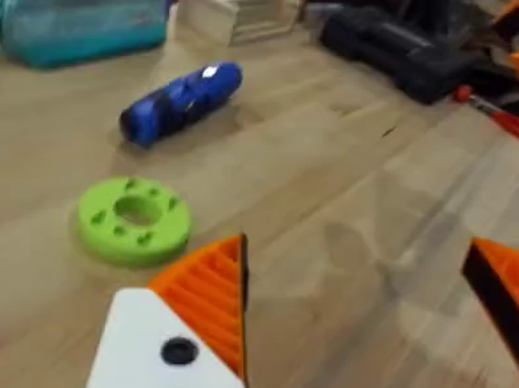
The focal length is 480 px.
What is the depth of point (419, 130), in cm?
71.4
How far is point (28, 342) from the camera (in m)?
0.301
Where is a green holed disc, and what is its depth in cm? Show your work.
Pixel: (132, 211)
Endpoints: (79, 221), (189, 221)
Size in pixels = 189 - 79 = 110 px
Actual size ~ 8.5 cm
Distance = focal length * actual size / size in pixels = 480 * 8.5 / 110 = 37.1 cm
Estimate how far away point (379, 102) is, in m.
0.748
